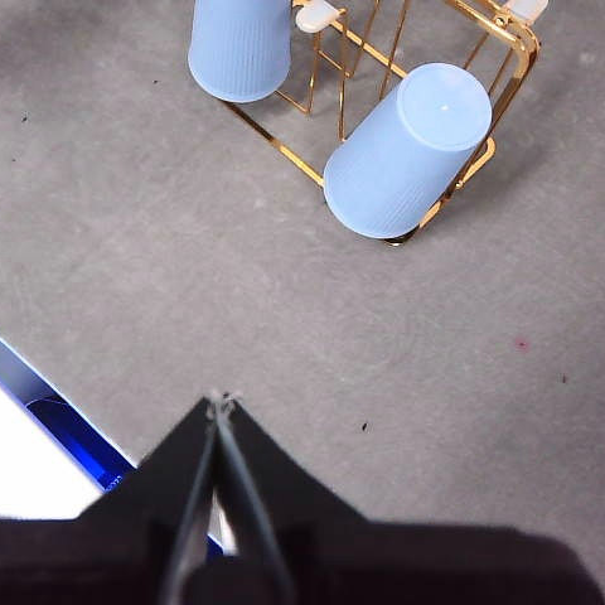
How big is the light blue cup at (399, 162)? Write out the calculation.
Real size: about 12.6 cm
Edges: (343, 223), (476, 80)
Size in pixels = sqrt((476 - 343)^2 + (223 - 80)^2) = 195 px
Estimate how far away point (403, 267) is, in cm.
45.0
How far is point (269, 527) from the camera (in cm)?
7.8
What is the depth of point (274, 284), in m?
0.452
